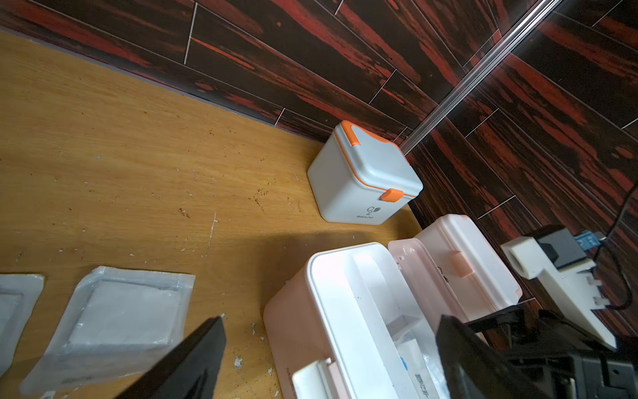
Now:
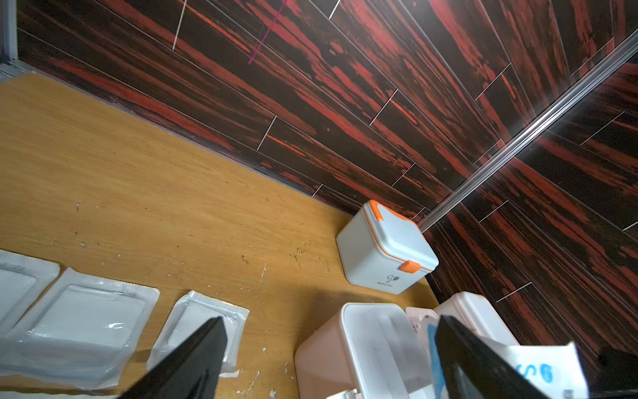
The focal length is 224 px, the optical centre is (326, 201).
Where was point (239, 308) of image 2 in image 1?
[180, 275]
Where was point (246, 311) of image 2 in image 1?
[191, 277]
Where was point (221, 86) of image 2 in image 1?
out of view
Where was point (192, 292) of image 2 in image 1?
[102, 268]
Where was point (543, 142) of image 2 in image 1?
[547, 28]
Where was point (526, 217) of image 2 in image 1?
[517, 125]
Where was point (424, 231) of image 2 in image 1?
[406, 154]
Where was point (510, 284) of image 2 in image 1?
[493, 199]
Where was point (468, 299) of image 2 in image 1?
[453, 221]
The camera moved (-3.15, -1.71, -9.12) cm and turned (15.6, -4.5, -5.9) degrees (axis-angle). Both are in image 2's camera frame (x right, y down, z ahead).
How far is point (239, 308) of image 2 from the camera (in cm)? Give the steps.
In image 1: (180, 275)
Lens distortion: small, but non-square pixels can throw off triangulation
Estimated depth: about 34.1 cm
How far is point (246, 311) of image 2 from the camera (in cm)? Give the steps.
In image 1: (191, 277)
Lens distortion: small, but non-square pixels can throw off triangulation
Estimated depth: about 34.4 cm
